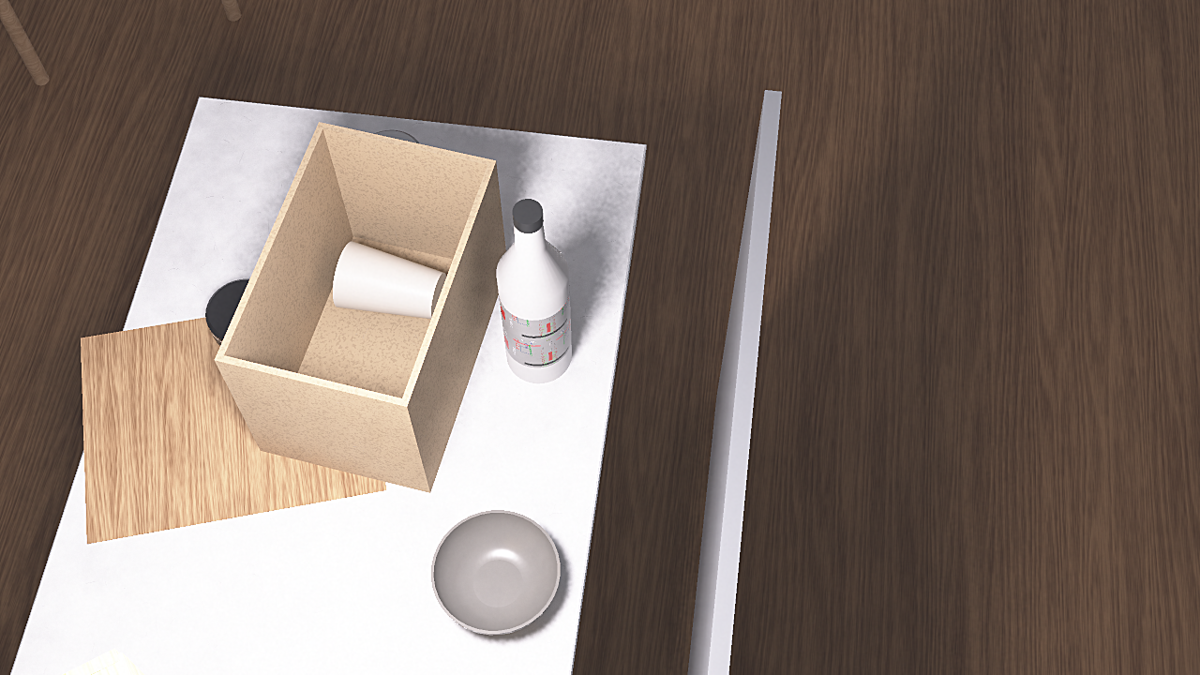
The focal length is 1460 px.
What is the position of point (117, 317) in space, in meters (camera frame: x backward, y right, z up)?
(-2.525, -0.835, 0.035)

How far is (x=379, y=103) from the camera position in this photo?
2.742 m

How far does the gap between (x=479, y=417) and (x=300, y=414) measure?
0.744 feet

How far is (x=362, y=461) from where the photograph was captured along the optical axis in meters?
1.579

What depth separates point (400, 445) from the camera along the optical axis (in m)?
1.508

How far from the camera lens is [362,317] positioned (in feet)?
5.613

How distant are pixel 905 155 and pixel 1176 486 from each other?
756 mm

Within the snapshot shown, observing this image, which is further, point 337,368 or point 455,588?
point 337,368

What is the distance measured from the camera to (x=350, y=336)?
5.574ft

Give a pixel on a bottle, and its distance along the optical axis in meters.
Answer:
[534, 300], 1.508 meters

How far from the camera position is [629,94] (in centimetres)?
275.2

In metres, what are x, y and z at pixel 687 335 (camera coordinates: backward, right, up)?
(-2.507, 0.151, 0.004)

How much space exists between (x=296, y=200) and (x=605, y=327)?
0.390 metres

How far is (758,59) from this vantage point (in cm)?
279.1

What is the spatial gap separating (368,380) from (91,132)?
1.315 m

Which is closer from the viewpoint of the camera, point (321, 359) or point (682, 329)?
point (321, 359)

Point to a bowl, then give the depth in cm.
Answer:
(495, 572), 156.2 cm

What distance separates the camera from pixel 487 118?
2726mm
